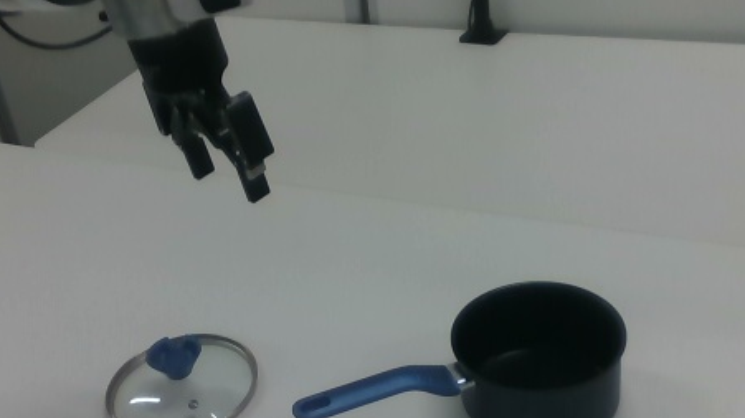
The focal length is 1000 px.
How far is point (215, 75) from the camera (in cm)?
84.2
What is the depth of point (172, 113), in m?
0.89
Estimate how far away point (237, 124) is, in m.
0.83
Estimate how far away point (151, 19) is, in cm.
79.4
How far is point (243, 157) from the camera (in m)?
0.85
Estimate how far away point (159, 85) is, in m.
0.84
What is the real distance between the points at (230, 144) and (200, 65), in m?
0.07
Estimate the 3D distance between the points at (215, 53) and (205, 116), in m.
0.06
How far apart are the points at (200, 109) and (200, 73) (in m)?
0.04
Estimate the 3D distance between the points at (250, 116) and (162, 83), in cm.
7.8
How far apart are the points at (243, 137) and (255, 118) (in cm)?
2.0
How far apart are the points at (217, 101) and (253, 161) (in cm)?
5.8
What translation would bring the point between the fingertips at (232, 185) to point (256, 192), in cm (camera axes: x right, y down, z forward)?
2.7, 0.9, -4.9
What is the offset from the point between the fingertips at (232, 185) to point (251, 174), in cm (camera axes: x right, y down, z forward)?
2.3, -0.7, -5.9
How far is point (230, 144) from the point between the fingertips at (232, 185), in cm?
7.5
